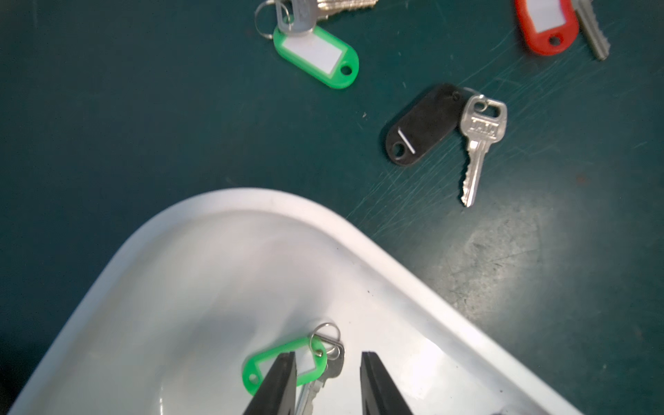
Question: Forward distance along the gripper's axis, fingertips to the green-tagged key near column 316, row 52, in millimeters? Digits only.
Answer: 78

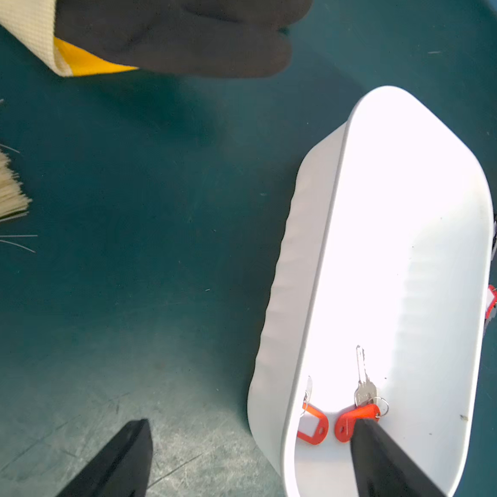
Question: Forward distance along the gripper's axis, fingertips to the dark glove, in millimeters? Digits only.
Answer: 114

